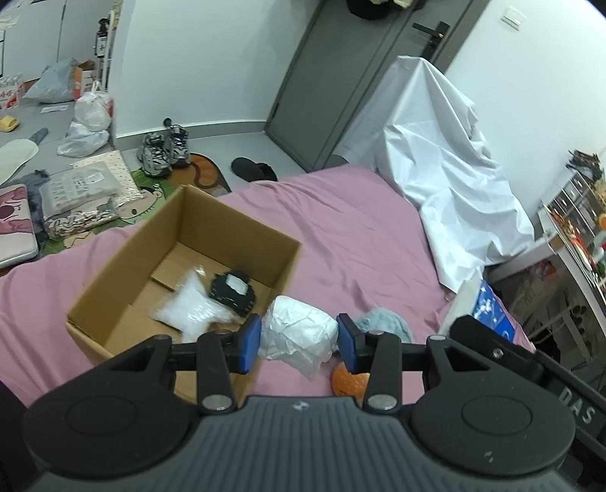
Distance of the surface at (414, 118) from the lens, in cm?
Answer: 66.7 cm.
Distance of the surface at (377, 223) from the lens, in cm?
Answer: 54.3 cm.
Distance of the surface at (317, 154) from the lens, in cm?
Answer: 141.0 cm.
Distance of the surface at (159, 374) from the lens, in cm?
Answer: 6.9 cm.
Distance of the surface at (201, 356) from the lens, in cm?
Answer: 8.1 cm.
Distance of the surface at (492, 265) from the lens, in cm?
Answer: 71.3 cm.
